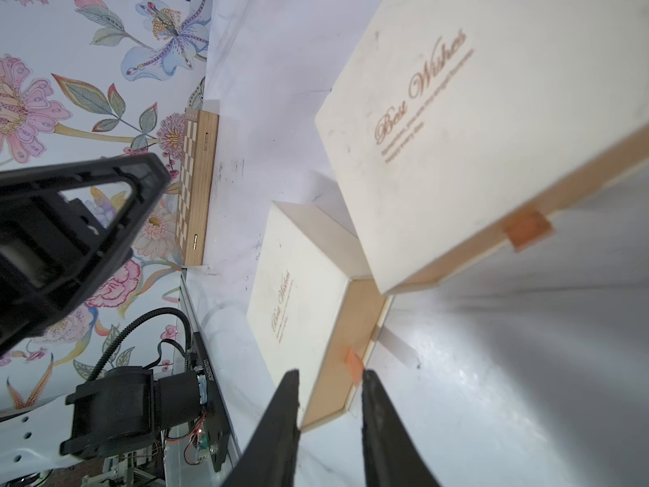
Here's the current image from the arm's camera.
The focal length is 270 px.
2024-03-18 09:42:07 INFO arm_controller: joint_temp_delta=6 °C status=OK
What's the z-distance of the spot at pixel (282,172) from the camera? [inches] Leave out the unit. 9.6
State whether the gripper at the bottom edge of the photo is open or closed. The gripper is open, with a gap between its two dark fingers.
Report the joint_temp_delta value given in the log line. 6 °C
When you look at this photo, can you tell me which of the two, the spot at pixel (235,267) or the jewelry box at (297,295), is positioned farther away from the camera that took it? spot at pixel (235,267)
I'd like the distance from the camera to the spot at pixel (228,287). [inches] Leave out the unit. 14.2
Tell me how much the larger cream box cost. Can't tell from the photo
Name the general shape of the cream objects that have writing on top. Rectangular boxes
How far from the camera would you say the spot at pixel (69,220) is? [inches] Leave out the unit. 5.3
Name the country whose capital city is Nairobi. Nairobi is the capital of Kenya.
